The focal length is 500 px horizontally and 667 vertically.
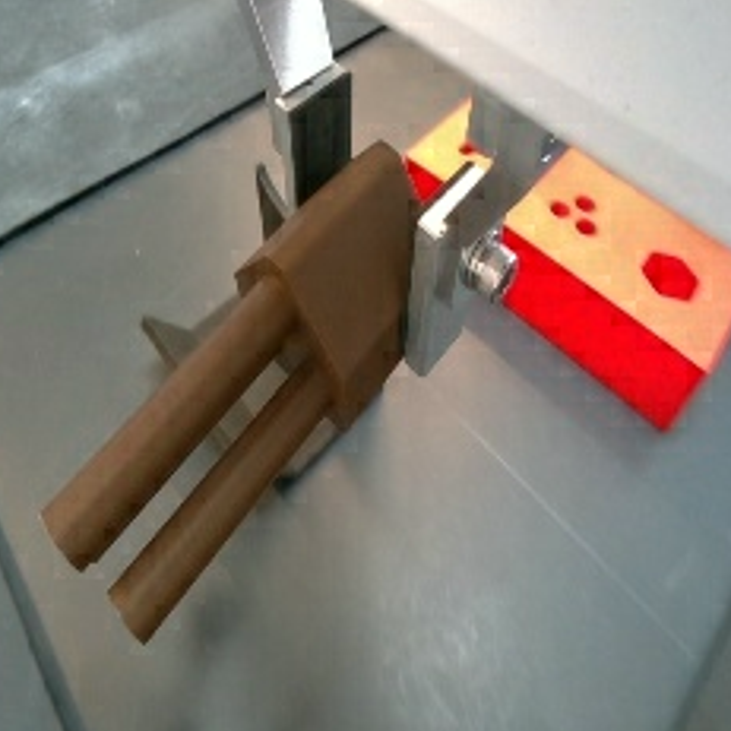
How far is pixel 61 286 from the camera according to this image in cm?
37.4

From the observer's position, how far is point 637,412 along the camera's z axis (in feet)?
1.09

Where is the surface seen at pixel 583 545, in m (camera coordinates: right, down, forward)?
(0.126, 0.078, 0.287)

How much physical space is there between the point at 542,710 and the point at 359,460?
14.1 cm

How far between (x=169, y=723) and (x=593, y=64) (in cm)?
26.6

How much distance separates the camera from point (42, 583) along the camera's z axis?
0.871 ft

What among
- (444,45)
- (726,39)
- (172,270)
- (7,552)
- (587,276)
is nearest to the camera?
(726,39)

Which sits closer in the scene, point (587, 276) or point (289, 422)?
point (289, 422)

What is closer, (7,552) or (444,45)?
(444,45)

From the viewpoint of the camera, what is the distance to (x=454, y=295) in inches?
4.71

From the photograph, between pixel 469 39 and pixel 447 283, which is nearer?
pixel 469 39

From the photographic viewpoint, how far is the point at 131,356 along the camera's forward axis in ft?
1.13

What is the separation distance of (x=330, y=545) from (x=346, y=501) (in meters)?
0.02

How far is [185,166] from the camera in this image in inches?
17.76

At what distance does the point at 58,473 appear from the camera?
298 mm

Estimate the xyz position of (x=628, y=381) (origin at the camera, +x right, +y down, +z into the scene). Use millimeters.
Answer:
(173, 8, 329)

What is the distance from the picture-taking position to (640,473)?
1.022 ft

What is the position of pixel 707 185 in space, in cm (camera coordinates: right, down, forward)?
(4.0, -1.6, 6.0)

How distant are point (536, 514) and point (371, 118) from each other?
0.34 m

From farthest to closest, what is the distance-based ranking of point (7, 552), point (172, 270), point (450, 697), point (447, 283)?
point (172, 270) → point (7, 552) → point (450, 697) → point (447, 283)

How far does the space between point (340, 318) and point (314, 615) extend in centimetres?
18.3

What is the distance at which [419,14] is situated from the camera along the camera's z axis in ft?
0.27

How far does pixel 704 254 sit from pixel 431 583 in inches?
9.78
